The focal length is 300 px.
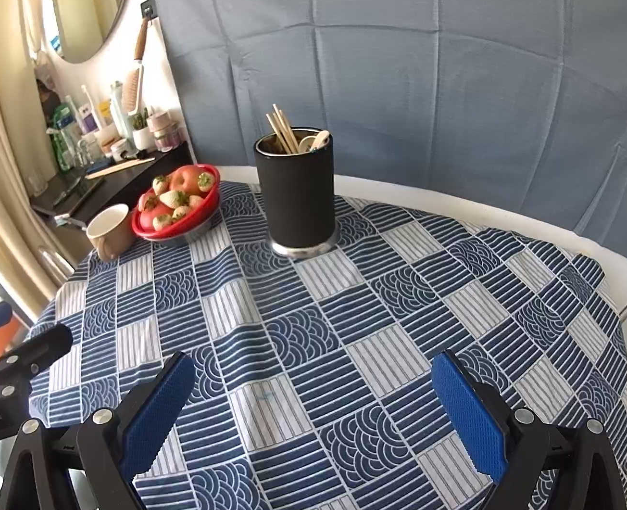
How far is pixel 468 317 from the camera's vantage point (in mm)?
341

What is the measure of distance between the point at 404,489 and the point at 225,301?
12.39 inches

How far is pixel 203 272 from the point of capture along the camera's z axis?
0.434m

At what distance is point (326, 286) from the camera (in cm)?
39.8

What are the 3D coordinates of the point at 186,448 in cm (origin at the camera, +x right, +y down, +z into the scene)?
(-13.6, 20.4, 24.5)

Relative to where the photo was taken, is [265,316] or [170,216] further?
[170,216]

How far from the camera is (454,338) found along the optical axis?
0.323 metres

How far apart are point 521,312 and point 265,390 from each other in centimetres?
35.5

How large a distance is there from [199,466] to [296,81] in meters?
0.604

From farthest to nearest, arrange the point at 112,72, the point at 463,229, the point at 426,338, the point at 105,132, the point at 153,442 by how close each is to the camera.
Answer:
the point at 105,132 > the point at 112,72 > the point at 463,229 > the point at 426,338 > the point at 153,442

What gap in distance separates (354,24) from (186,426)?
2.005 ft

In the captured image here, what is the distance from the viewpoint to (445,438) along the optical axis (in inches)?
9.35

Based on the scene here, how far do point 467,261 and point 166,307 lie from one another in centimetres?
45.4

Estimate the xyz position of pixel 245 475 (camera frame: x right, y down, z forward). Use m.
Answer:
(-0.066, 0.215, 0.226)

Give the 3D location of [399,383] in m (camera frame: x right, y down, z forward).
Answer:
(0.094, 0.138, 0.291)

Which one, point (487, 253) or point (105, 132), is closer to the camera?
point (487, 253)

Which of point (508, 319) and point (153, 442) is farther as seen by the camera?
point (508, 319)

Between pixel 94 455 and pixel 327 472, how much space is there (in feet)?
0.837

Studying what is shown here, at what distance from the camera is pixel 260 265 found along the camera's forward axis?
43.5cm

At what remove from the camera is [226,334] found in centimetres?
34.8

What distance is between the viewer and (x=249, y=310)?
37.1 centimetres

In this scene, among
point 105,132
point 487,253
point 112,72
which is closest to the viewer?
point 487,253

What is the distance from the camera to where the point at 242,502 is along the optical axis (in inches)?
8.03
